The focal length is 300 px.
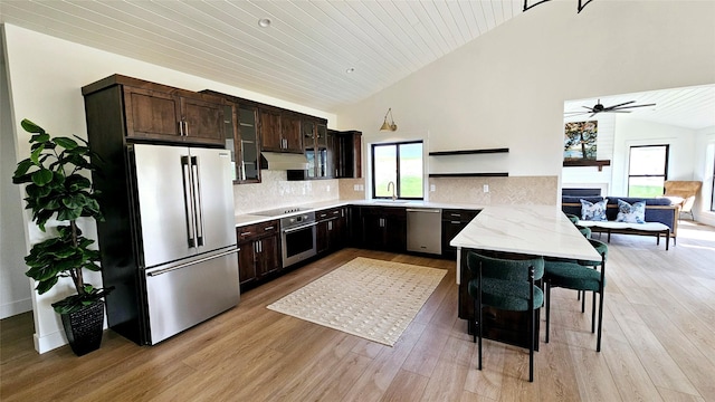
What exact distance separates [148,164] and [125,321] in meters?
1.42

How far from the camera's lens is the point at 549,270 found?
2561 mm

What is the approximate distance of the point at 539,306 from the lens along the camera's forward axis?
2.11 metres

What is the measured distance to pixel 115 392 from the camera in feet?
6.69

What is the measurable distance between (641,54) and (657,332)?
3462mm

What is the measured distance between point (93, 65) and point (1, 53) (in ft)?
2.46

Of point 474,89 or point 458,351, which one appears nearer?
point 458,351

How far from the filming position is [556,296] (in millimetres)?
3367

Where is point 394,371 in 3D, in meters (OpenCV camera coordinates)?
(0.27, 1.22, 2.18)

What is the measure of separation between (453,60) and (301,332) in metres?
4.66

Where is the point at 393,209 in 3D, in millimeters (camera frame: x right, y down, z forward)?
(616, 142, 5156)

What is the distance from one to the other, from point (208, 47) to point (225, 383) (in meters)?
3.16

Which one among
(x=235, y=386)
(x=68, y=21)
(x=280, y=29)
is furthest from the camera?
(x=280, y=29)

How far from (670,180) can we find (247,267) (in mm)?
10626

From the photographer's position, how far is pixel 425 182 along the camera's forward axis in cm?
543

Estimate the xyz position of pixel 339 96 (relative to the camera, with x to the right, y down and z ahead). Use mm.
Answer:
(-332, -1880, 5473)

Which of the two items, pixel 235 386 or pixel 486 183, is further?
pixel 486 183

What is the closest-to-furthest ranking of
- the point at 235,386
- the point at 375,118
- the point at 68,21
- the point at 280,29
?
the point at 235,386, the point at 68,21, the point at 280,29, the point at 375,118

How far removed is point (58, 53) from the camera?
2.59m

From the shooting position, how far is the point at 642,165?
27.3ft

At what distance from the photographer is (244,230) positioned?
11.6ft

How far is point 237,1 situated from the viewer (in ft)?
8.81

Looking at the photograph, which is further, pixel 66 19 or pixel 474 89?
pixel 474 89
